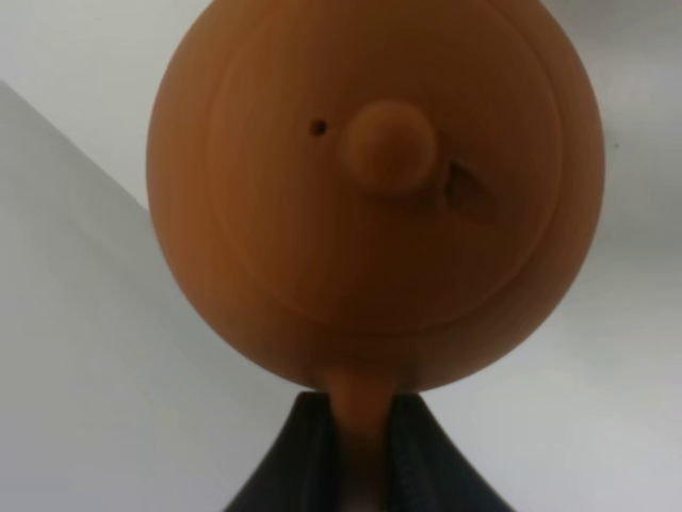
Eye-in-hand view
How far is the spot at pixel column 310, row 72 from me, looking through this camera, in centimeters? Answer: About 9.1 centimeters from the camera.
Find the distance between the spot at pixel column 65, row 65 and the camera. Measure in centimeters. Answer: The spot at pixel column 65, row 65 sits about 30.0 centimeters away.
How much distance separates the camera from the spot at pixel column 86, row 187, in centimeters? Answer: It's roughly 35.9 centimeters from the lens.
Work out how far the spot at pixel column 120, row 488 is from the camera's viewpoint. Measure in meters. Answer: That's 0.362 meters.
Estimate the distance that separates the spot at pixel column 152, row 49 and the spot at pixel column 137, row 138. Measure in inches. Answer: It comes to 2.2 inches.
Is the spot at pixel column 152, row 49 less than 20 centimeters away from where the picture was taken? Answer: No.
